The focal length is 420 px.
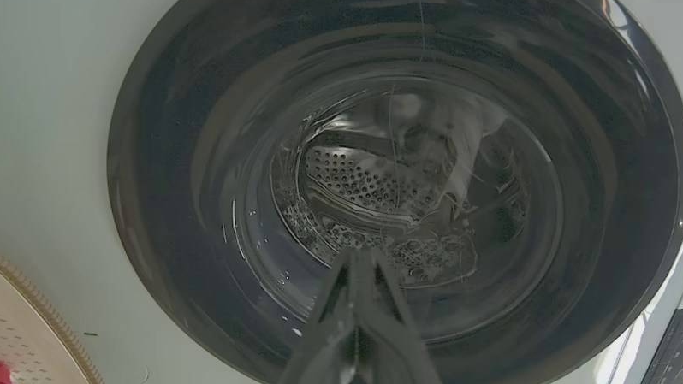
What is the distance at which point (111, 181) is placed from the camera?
38.7 cm

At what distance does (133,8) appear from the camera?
1.104ft

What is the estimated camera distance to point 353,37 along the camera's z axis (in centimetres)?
32.0

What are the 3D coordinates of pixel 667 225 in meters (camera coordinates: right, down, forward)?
(0.261, 0.026, 0.321)

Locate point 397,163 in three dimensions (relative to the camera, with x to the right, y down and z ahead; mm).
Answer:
(55, -27, 415)

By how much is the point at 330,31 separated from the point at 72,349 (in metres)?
0.411

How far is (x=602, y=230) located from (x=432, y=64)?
0.203 meters

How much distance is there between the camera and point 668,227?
0.321m

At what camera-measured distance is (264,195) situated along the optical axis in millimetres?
417

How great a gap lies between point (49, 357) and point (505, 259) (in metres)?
0.493

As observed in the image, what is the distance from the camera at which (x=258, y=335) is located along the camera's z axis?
0.455 m

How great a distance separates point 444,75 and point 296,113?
0.411 ft

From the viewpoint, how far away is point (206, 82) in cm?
33.9

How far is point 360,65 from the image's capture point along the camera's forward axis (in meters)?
0.338

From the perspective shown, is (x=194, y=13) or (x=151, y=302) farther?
(x=151, y=302)

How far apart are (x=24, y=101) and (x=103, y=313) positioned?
254 millimetres

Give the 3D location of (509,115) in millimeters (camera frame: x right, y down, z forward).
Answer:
(135, -60, 340)

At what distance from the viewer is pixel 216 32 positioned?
1.046ft

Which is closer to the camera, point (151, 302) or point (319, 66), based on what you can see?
point (319, 66)

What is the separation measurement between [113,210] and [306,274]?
0.206 meters
